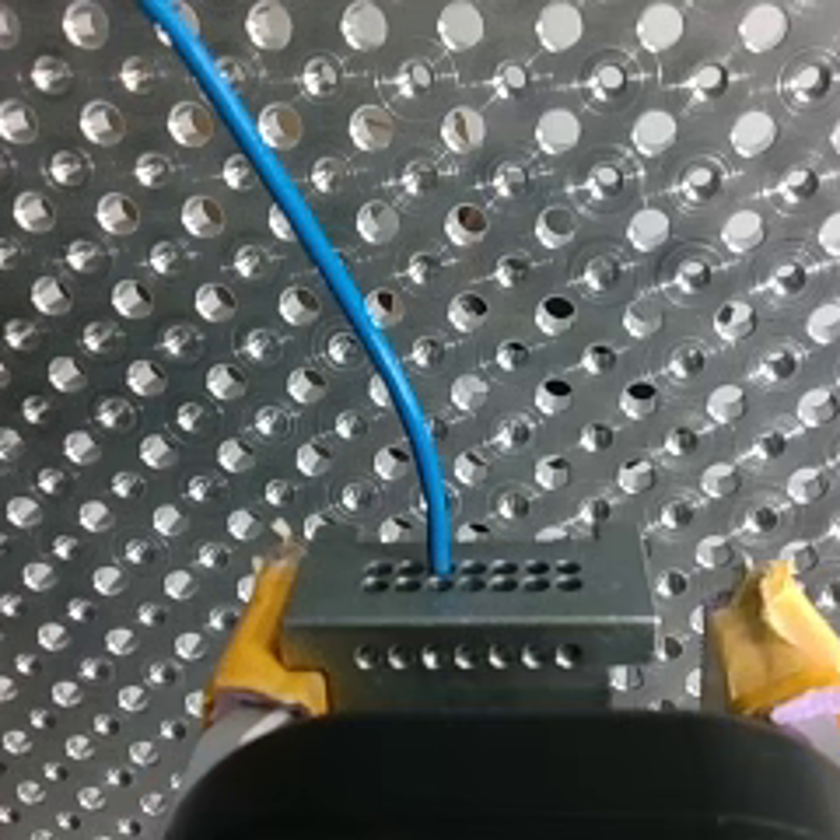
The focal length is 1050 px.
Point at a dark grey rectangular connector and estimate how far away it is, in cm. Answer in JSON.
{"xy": [498, 638], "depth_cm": 11.9}
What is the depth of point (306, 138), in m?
0.228
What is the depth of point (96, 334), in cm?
25.6
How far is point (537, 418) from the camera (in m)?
0.251
